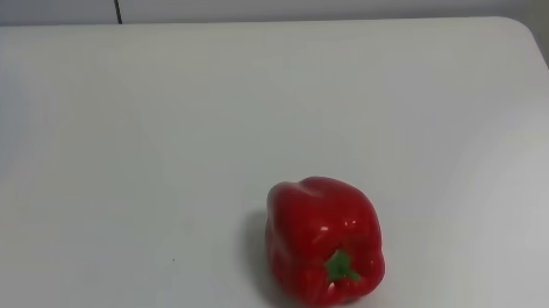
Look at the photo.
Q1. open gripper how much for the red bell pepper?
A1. It's about 7.5 cm across.

